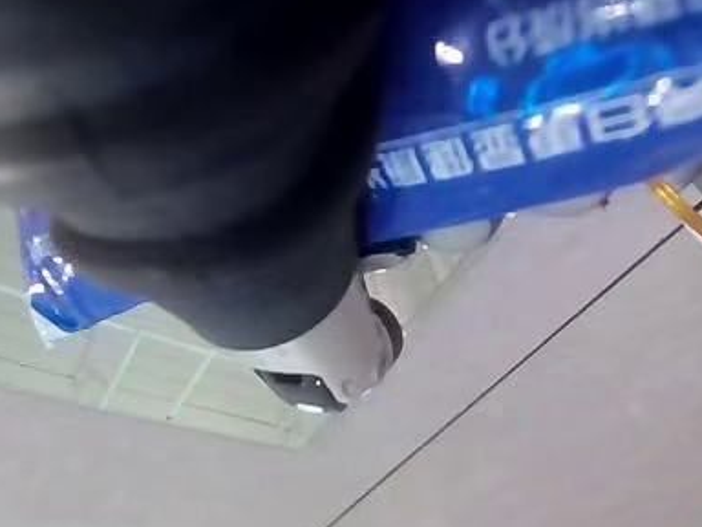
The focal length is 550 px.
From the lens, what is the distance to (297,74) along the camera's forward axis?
0.06 metres

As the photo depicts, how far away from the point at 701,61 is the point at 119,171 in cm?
7.7

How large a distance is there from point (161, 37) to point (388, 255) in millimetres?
81

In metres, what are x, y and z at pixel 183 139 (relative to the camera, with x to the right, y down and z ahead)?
(-0.018, -0.013, 0.061)

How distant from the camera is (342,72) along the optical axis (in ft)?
0.23

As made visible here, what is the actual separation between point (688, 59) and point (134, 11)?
70mm

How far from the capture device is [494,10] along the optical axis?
3.15 inches

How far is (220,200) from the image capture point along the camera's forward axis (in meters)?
0.07

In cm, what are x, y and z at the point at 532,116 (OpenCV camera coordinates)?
(2.9, -2.3, 8.9)

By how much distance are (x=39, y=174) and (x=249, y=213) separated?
0.02 metres

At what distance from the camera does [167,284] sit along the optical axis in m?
0.09

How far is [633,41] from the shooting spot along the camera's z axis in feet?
0.25

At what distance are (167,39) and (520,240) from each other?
2.055 feet

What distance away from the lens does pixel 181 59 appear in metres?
0.06

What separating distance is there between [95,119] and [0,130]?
0.01 meters

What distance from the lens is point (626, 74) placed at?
0.08 meters

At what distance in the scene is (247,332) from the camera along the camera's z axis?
10.6 cm

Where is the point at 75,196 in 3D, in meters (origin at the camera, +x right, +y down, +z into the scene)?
(-0.034, -0.008, 0.069)
